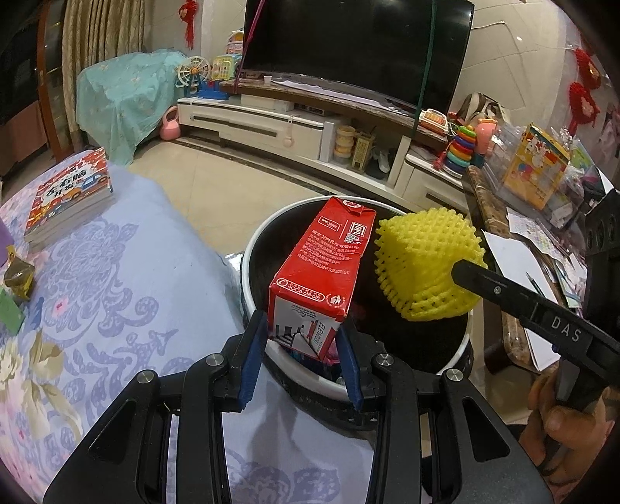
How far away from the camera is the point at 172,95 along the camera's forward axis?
126.9 centimetres

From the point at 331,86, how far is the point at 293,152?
1.379 feet

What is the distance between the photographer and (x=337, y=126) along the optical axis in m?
1.026

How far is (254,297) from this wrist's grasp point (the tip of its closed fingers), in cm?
4.4

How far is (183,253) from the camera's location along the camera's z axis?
0.199m

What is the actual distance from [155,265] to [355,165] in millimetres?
1119

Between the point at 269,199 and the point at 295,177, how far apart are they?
0.227 m

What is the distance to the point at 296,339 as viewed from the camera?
104mm

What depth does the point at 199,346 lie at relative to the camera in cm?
14.7

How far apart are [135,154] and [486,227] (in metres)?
1.985

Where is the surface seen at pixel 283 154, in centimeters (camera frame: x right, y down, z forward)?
(-8.2, -54.1, 121.2)

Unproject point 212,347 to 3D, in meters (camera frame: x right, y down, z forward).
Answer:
(-0.058, 0.063, 0.147)

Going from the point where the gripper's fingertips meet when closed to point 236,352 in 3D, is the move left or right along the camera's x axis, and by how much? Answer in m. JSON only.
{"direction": "left", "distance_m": 0.023}

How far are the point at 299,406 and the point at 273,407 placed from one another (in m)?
0.017

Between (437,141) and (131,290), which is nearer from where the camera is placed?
(131,290)

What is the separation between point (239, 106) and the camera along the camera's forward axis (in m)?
1.144

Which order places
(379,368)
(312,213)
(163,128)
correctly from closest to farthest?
(379,368) < (312,213) < (163,128)

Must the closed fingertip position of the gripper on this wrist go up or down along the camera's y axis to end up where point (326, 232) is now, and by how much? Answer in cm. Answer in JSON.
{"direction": "up", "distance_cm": 4.6}

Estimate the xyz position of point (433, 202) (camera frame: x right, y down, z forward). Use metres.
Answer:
(0.601, -0.234, 0.927)

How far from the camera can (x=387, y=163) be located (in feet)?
3.624

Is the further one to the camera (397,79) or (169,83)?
(169,83)

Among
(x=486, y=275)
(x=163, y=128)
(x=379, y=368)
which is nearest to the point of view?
(x=379, y=368)

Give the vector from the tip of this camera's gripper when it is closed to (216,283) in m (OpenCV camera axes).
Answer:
(-0.066, -0.012, 0.054)

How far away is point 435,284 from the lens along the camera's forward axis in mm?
140

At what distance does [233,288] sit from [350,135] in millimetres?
1075

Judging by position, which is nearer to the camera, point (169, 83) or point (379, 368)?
point (379, 368)

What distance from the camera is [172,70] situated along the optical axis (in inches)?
44.97
